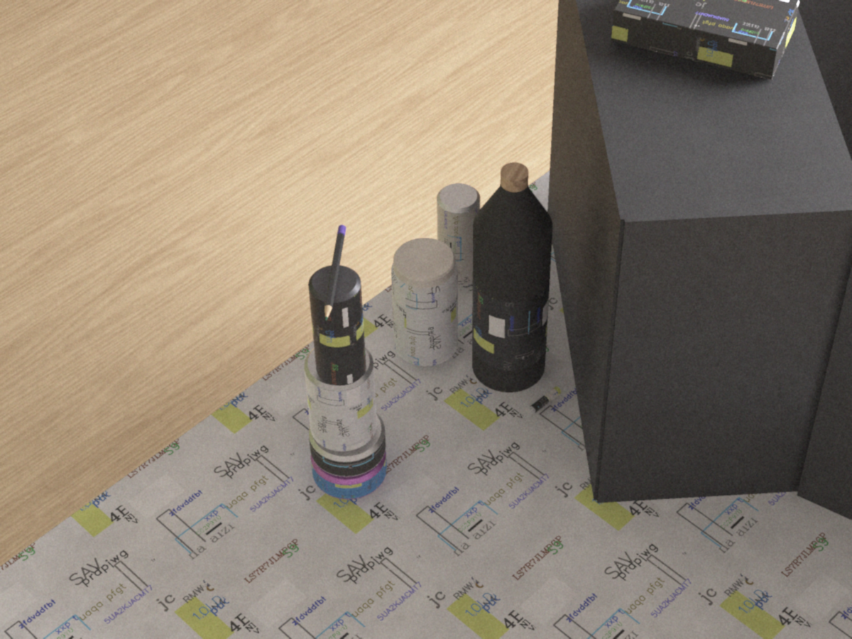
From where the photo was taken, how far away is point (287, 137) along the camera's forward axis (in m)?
3.609

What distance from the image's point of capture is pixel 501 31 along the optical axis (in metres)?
3.851

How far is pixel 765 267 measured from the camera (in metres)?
1.619

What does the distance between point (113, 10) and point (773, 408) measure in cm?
255.0

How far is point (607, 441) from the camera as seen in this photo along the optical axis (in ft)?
5.908

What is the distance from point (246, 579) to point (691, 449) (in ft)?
1.646

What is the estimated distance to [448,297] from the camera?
6.379 ft

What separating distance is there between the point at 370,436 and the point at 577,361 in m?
0.277

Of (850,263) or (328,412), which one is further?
(328,412)

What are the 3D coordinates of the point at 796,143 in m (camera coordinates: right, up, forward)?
(0.361, 0.172, 1.637)

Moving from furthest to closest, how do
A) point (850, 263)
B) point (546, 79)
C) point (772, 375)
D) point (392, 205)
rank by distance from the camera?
1. point (546, 79)
2. point (392, 205)
3. point (772, 375)
4. point (850, 263)

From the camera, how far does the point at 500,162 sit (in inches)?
139.45

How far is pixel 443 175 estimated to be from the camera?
3.517 meters

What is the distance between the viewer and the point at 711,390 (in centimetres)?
174.9

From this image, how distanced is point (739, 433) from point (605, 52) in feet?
1.413

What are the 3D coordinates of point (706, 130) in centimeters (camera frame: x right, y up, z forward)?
(27.5, 18.5, 165.1)

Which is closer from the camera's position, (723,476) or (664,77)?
(664,77)
